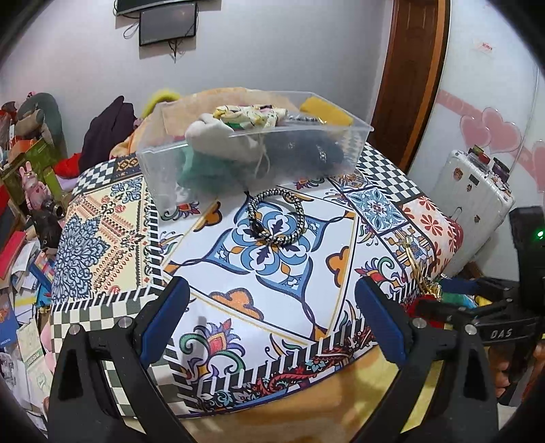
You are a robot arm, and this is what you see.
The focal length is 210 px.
<question>Is there a patterned cloth in this image?</question>
<answer>yes</answer>
<question>From where this photo was taken, how far away is the spot at pixel (313, 298)?</question>
<answer>15.4cm</answer>
<question>At what distance from the camera does the spot at pixel (372, 224) appear?</question>
<answer>21.0cm</answer>
